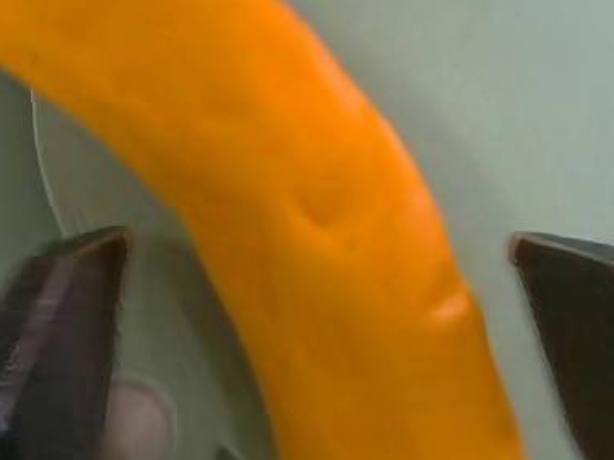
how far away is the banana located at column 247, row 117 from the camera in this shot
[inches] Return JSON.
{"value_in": 3.2}
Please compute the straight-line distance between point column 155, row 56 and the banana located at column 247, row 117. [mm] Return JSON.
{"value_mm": 14}
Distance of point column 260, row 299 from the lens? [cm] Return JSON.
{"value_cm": 8.9}
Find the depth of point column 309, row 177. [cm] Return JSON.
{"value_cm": 8.4}
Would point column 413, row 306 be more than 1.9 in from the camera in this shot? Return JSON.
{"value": true}
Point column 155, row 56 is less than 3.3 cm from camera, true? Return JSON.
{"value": false}
